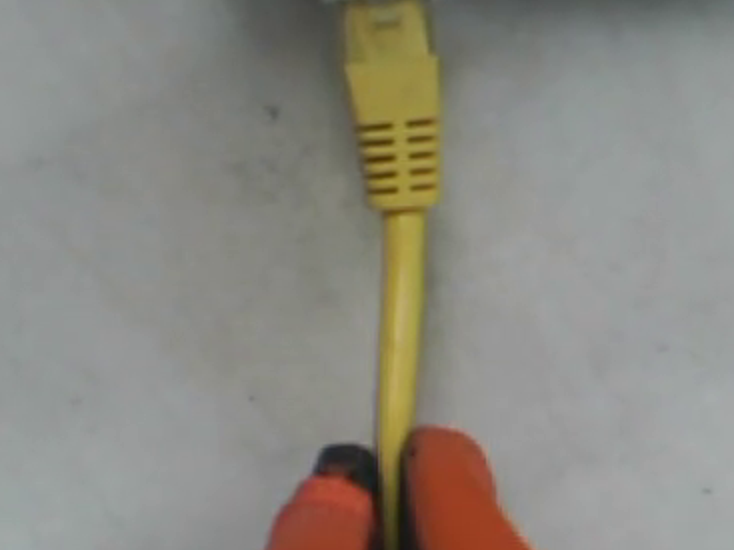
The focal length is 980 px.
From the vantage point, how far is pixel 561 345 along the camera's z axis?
0.477 ft

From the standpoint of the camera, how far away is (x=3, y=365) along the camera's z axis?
5.40 inches

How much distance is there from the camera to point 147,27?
0.433 feet

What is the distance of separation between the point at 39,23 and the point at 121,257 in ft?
0.107

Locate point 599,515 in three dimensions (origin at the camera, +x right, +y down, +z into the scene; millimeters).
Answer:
(35, 36, 151)

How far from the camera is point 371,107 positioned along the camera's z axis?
0.380 ft

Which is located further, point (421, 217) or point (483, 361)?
point (483, 361)

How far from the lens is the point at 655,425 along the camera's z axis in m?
0.149

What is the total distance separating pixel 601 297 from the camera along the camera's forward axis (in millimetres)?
145

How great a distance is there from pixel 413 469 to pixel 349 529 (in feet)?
0.049

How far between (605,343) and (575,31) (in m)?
0.046

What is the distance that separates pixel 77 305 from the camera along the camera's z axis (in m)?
0.137

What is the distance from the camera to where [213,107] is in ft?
0.441

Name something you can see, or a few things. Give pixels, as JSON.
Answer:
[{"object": "yellow ethernet cable", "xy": [399, 297]}]

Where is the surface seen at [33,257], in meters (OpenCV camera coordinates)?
(-0.045, -0.002, 0.135)

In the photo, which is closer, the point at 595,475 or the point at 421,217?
the point at 421,217

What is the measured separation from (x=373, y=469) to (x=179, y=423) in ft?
0.137
